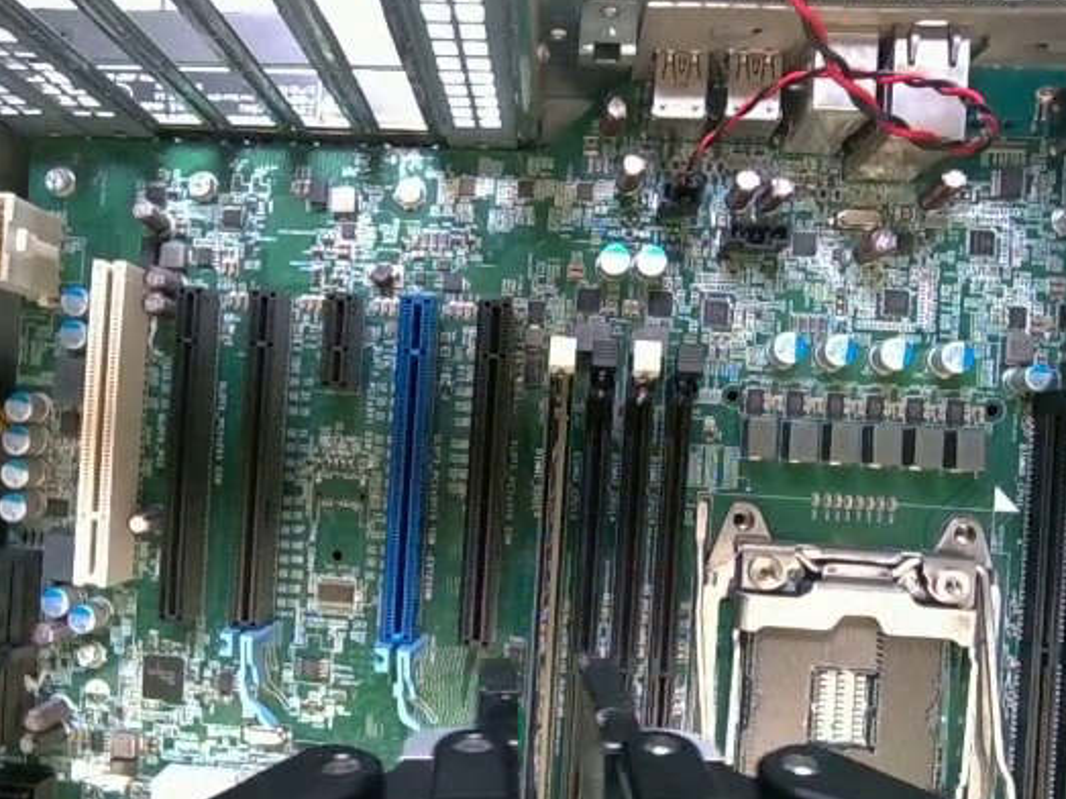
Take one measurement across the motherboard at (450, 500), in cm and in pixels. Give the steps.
Physical span ≈ 27.3 cm
Edges: (14, 526), (1031, 467)
Span in pixels = √((1031 − 14)² + (526 − 467)²) = 1019 px
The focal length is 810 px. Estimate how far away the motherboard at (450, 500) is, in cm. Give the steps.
Distance = focal length × physical span / span in pixels = 810 × 27.3 / 1019 = 21.7 cm
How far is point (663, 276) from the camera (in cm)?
21.2
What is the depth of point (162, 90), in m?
0.196
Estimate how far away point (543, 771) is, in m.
0.211
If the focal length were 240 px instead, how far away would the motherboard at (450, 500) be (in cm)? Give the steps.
Distance = focal length × physical span / span in pixels = 240 × 27.3 / 1019 = 6.4 cm
